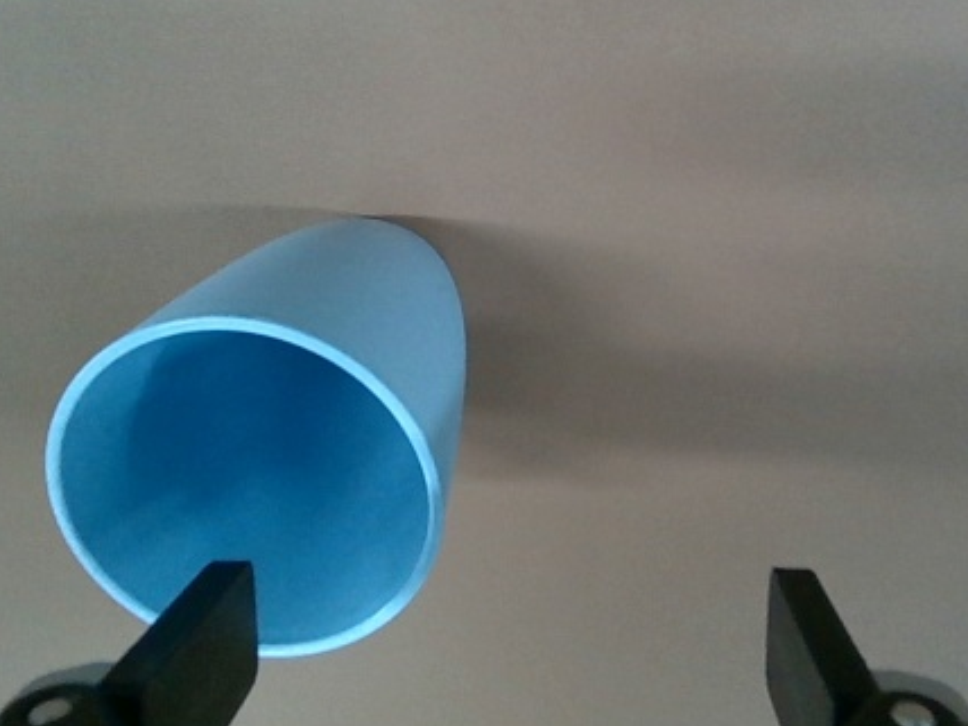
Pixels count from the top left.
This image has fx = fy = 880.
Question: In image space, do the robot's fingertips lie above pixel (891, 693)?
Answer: Yes

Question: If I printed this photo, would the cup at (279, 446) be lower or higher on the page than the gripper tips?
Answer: Higher

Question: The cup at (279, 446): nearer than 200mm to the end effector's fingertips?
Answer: Yes

